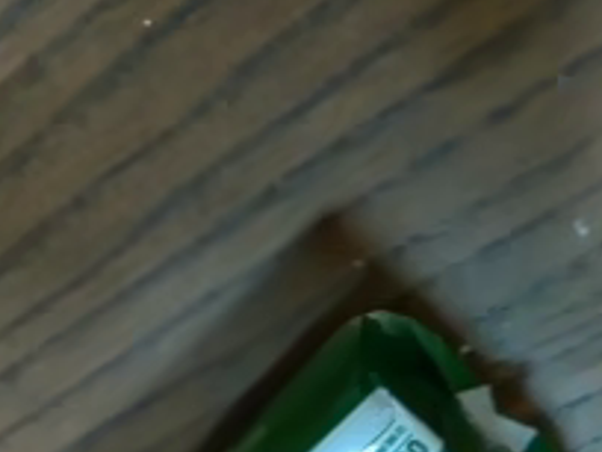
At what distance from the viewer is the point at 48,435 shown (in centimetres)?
17.0

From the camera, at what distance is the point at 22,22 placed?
0.143m

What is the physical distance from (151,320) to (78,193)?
0.025 metres

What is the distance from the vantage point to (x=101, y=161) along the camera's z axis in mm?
150

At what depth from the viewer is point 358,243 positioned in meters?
0.154

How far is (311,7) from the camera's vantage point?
14.1cm

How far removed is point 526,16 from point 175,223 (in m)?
0.061

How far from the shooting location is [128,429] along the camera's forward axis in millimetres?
169

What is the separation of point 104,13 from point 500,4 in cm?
5.7

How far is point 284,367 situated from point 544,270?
0.148ft

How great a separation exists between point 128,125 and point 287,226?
3.0 centimetres

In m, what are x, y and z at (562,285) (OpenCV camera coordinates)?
(0.041, 0.010, 0.155)

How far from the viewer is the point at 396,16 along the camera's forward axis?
0.461 ft

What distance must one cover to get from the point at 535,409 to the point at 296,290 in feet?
0.149

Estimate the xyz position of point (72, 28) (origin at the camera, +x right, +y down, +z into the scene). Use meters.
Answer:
(-0.034, -0.030, 0.143)

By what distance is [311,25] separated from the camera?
0.141 metres

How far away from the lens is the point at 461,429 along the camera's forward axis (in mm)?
146

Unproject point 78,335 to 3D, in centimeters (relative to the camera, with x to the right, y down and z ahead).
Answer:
(-3.9, 1.9, 16.2)
